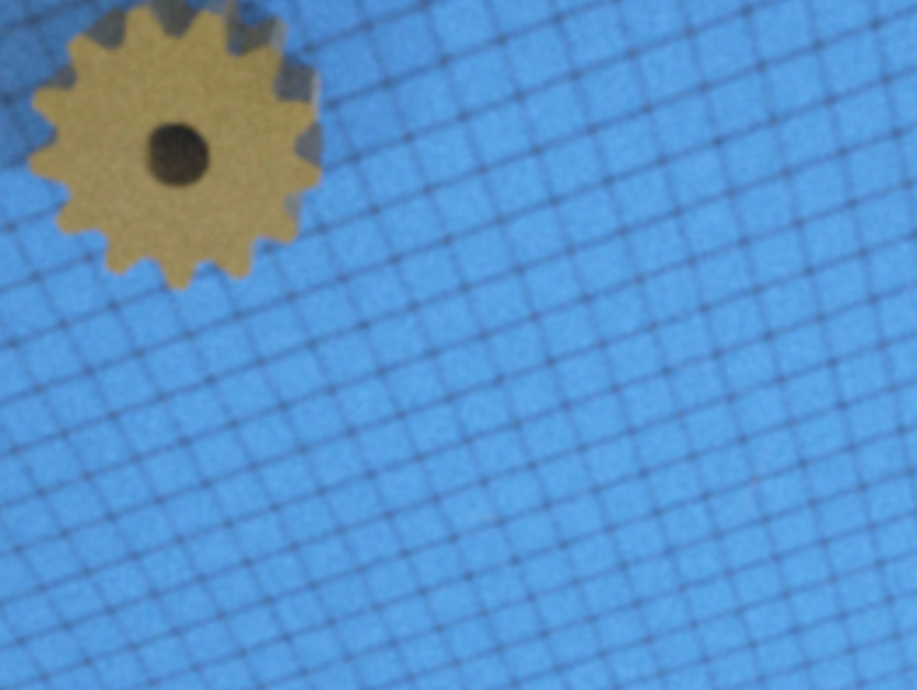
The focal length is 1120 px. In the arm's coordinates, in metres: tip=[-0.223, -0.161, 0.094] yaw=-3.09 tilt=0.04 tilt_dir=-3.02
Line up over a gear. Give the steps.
Gear: at (166, 169)
Going straight down, the gripper lands at: (374, 212)
Gap right in the picture ≈ -0.025 m
Gap up in the picture ≈ 0.012 m
Picture right, in the arm's axes = (cos(yaw), sin(yaw)) = (cos(-3.09), sin(-3.09)) = (-0.999, -0.052)
Picture up, in the arm's axes = (-sin(yaw), cos(yaw)) = (0.052, -0.999)
Move = gap right * picture right + gap up * picture up = -0.025 * (-0.999, -0.052) + 0.012 * (0.052, -0.999) = (0.026, -0.011) m
New position = tip + move = (-0.223, -0.161) + (0.026, -0.011) = (-0.197, -0.172) m
Distance to move = sqrt(0.026^2 + (-0.011)^2) = 0.028 m
Lined up to begin with (within 0.02 m)? 0.028 >= 0.02, so no
